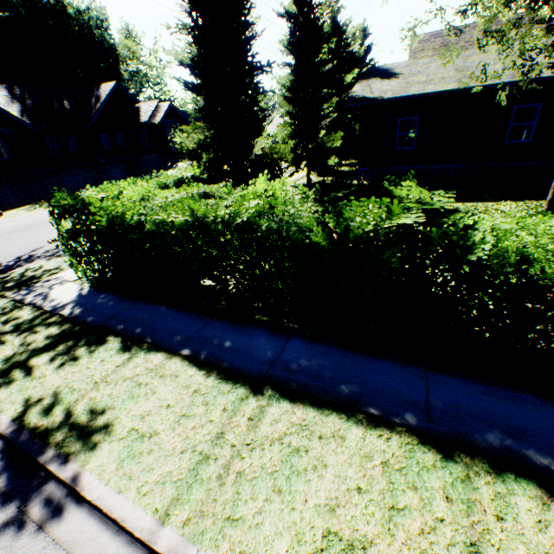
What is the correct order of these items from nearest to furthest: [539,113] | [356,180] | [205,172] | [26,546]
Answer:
[26,546] → [205,172] → [539,113] → [356,180]

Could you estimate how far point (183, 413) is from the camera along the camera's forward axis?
384 cm

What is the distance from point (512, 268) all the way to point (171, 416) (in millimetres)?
4759

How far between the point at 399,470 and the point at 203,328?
392cm

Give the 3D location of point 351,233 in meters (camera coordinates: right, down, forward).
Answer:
(1.04, -0.60, 3.83)

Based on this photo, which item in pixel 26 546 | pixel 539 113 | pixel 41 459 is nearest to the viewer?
pixel 26 546

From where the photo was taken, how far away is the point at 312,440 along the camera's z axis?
11.0 feet

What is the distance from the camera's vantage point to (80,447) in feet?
11.6

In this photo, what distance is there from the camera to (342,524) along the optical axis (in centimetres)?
261

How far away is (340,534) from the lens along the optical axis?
2.55 metres

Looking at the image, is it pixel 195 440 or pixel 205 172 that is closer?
pixel 195 440

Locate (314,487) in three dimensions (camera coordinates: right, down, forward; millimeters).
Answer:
(394, 2206, 2898)

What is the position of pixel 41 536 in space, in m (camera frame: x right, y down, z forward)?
(-2.41, 2.65, 2.84)

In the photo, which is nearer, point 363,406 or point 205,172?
point 363,406

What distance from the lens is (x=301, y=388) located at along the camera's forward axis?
159 inches

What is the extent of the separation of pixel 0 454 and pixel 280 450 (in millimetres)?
3740

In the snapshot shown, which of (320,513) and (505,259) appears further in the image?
(505,259)

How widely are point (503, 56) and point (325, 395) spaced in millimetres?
8269

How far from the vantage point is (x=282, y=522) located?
2.66 meters

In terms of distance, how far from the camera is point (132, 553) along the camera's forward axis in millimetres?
2652

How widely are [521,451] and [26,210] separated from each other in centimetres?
2836

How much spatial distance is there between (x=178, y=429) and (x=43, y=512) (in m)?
1.51

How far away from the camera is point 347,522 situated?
2.62 metres
